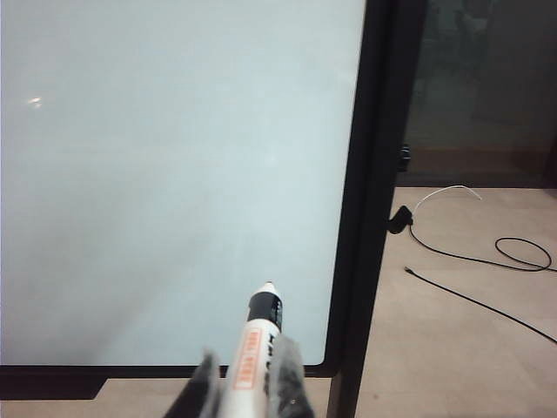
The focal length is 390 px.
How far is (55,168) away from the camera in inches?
11.65

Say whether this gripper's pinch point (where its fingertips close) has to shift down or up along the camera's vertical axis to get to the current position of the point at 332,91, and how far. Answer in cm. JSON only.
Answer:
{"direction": "up", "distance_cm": 11.9}

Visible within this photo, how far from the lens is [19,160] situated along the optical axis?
0.960 feet

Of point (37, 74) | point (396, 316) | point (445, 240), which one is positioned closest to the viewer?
point (37, 74)

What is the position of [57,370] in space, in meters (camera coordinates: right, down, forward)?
(-0.215, 0.155, 0.379)

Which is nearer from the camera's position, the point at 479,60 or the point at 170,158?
the point at 170,158

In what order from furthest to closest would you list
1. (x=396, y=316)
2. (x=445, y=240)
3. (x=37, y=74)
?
(x=445, y=240) > (x=396, y=316) > (x=37, y=74)

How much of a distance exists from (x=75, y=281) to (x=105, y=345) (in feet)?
0.238

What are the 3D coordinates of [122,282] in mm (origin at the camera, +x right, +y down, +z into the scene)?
(-138, 64, 341)

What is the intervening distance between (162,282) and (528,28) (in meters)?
2.538

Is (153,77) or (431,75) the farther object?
(431,75)

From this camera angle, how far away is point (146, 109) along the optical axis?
0.916 ft

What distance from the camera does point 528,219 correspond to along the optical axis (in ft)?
7.237

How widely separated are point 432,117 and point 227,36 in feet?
7.641

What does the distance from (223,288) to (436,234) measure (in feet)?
6.125

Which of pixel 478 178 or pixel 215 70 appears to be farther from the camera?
pixel 478 178

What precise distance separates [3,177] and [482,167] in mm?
2643

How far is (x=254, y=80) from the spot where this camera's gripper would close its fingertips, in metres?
0.217

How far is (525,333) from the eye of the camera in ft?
4.555

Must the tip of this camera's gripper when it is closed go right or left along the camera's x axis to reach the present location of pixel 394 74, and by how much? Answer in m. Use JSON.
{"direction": "right", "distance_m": 0.082}

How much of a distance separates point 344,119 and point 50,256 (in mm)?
261

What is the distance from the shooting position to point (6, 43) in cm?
25.8

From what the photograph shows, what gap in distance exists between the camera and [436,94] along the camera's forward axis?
2.302m

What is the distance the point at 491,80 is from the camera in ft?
7.448

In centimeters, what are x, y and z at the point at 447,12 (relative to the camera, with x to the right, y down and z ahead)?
(87.8, -104.3, 212.5)

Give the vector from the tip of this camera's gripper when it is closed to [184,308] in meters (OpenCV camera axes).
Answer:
(-0.080, 0.053, 0.259)

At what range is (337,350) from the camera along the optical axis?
0.380 m
